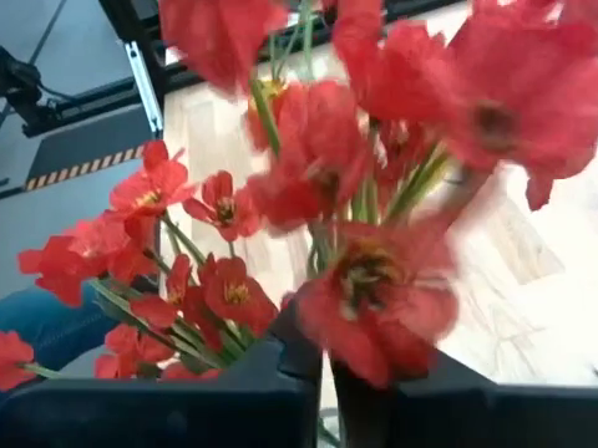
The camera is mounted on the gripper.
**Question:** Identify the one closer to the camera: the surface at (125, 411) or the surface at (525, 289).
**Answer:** surface at (125, 411)

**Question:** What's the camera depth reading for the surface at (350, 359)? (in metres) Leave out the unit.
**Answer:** 0.074

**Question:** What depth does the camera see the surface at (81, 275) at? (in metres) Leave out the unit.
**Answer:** 0.139

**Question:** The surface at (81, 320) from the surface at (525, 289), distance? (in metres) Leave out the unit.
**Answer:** 0.639

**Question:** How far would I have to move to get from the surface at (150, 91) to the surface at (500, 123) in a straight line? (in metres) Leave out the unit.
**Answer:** 0.716

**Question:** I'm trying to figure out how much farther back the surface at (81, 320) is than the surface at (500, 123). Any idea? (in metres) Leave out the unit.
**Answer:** 0.576

